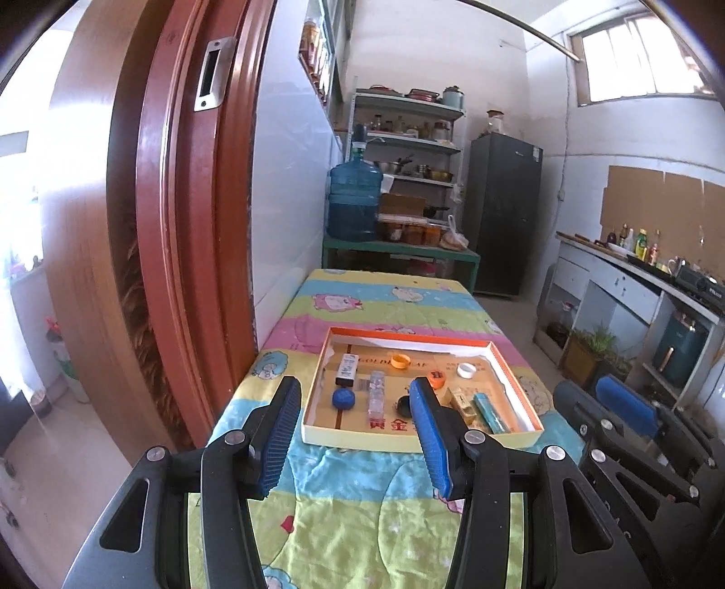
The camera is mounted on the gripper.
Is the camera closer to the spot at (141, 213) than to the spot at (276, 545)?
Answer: nope
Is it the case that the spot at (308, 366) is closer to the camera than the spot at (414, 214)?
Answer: yep
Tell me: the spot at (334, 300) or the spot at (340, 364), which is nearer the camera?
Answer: the spot at (340, 364)
